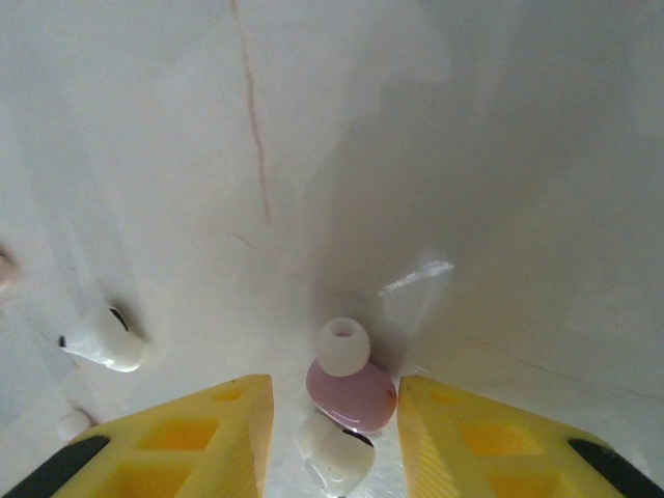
depth of the purple earbud near (355, 398)
(Unit: inches) Reply in plain English. -> About 3.6in.
What distance separates pixel (263, 217) from the camera? (Unit: inches) Reply in plain English. -> Close to 3.4in.
How far apart, point to point, are the purple earbud near (355, 398) and pixel (358, 54)? (Unit: inches) Reply in plain English. -> Roughly 2.7in in a straight line.
Checking: how far is pixel (209, 347) from my camera right now? (Unit: inches) Reply in plain English. -> Its depth is about 4.7in.
Which is nearer to us in this shot, pixel (358, 54) or pixel (136, 332)? Reply in plain English. -> Pixel (358, 54), I think.
How far does pixel (642, 233) lie from the point of view of this shot? (Unit: inches) Reply in plain English. -> 2.5in, roughly.
how far away is pixel (136, 332) from pixel (642, 233)
(Unit: inches) Reply in plain English. -> It's about 5.2in.
Estimate the distance between the camera and pixel (628, 361). (Unit: inches) Reply in plain English. -> Maybe 3.0in.
